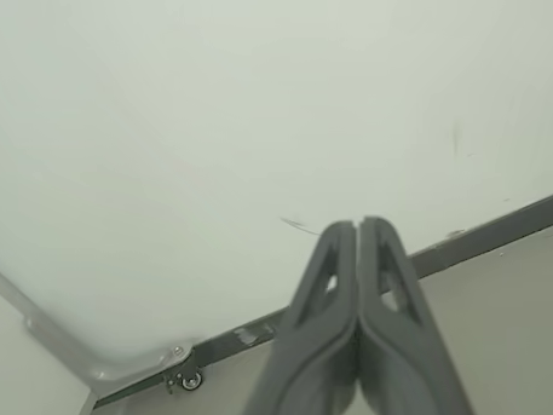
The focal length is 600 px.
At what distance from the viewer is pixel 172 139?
899 mm

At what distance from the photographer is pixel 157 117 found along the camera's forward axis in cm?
88.2

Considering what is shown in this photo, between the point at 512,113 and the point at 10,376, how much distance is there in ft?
2.956

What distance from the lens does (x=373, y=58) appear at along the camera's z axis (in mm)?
785

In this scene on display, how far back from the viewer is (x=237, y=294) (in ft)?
3.436

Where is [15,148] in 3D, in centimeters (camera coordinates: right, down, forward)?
(-39.2, -8.7, 95.0)

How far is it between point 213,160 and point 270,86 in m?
0.148

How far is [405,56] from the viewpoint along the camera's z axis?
30.53 inches

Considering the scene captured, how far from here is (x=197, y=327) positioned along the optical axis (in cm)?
110.7

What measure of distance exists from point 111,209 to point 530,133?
645 mm

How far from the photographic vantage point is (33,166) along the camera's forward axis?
37.92 inches

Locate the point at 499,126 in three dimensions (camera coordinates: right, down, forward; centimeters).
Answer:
(30.4, -11.1, 80.6)

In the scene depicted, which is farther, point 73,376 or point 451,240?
point 73,376

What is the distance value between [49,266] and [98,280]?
8.8 cm

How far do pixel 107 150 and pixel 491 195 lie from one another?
57.4 cm

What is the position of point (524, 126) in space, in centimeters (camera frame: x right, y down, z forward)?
(33.7, -11.1, 80.0)

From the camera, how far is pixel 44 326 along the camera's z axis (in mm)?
1112

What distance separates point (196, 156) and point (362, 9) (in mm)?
320

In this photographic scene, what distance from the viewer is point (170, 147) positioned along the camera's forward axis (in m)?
0.906
